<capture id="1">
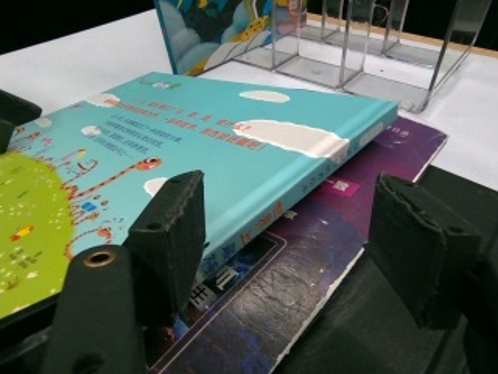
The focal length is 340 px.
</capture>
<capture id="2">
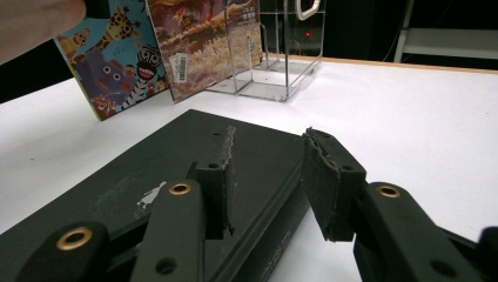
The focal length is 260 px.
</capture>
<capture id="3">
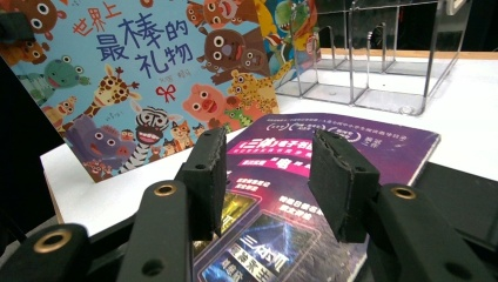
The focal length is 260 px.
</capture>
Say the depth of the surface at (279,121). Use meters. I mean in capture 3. About 0.276 metres.
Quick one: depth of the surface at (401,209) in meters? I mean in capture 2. About 0.062 metres.
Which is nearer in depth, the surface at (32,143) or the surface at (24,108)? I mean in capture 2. Looks like the surface at (32,143).
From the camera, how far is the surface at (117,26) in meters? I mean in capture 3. Maybe 0.269 metres.
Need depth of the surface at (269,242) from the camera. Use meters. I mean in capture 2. Estimated at 0.141 metres.
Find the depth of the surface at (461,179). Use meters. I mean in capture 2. It's 0.203 metres away.
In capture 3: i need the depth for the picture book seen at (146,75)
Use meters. Looks like 0.297 metres.
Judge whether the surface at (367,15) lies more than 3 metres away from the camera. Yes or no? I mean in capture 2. no
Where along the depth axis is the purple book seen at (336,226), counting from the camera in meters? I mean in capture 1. Estimated at 0.144 metres.
